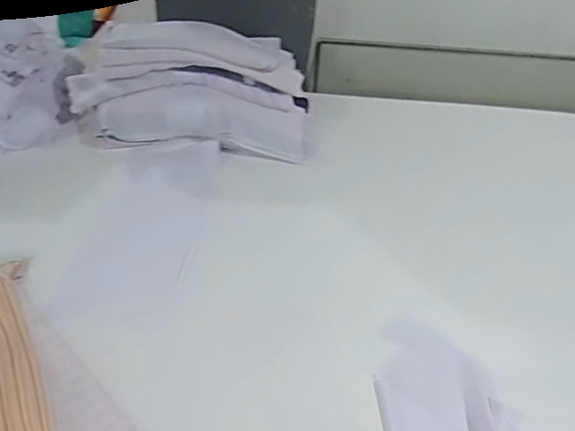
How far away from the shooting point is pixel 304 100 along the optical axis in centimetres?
112.5

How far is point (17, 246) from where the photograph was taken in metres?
0.82

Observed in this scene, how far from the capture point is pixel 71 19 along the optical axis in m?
2.58

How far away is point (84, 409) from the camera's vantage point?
64.0cm

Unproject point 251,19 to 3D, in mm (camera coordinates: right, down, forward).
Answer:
(-77, -418, 1154)

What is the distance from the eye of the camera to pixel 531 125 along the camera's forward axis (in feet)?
3.75

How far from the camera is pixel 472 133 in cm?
115.5

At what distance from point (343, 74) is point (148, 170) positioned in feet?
2.11

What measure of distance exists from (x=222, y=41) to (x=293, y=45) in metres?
0.18

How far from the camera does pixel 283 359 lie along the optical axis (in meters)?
0.75

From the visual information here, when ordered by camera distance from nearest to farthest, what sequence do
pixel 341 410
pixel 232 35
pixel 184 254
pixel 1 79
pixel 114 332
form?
1. pixel 341 410
2. pixel 114 332
3. pixel 184 254
4. pixel 1 79
5. pixel 232 35

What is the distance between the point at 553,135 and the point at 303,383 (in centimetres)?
77.4

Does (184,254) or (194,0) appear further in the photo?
(194,0)

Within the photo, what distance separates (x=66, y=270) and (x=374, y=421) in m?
0.48

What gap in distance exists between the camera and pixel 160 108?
3.361ft

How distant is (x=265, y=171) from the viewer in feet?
3.31

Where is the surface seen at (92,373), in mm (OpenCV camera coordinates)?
(-245, 199, 681)

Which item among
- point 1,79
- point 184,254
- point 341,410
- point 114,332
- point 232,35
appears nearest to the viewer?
point 341,410

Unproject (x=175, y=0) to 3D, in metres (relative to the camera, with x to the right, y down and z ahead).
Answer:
(-0.233, -0.446, 1.121)

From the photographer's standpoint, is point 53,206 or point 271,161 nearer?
point 53,206

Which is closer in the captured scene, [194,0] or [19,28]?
[19,28]

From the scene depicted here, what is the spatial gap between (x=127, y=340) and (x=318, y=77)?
2.951 ft

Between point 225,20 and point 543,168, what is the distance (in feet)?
2.37
